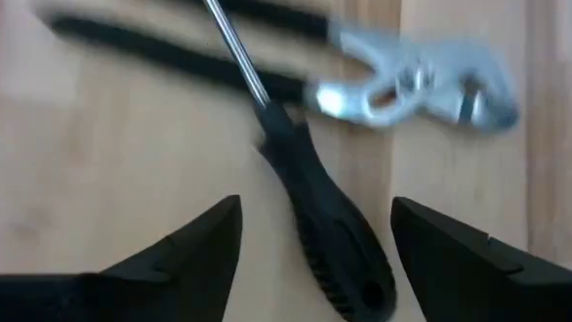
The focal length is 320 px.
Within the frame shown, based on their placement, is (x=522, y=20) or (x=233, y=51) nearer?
(x=233, y=51)

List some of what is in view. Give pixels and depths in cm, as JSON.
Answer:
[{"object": "pliers", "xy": [414, 83], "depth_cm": 13.8}, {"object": "black-handled screwdriver", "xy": [314, 210], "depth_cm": 11.6}]

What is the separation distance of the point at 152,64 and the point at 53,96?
4.3 centimetres

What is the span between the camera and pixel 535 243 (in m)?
0.145

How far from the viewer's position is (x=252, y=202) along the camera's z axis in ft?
0.440

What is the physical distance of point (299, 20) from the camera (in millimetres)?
139

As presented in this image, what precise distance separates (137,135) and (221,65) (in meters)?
0.046

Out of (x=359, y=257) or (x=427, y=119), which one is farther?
(x=427, y=119)

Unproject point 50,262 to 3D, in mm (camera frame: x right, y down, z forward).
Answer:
(-91, 40, 123)

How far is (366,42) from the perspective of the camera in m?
0.143

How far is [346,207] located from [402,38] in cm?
9.3

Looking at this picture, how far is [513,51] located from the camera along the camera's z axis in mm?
160

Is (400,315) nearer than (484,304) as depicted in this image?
No

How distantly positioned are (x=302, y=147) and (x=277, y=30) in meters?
0.061

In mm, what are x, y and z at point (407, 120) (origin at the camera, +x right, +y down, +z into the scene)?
(57, -19, 147)

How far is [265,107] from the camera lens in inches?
4.96

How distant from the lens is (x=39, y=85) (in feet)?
0.433

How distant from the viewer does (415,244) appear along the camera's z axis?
8.8cm
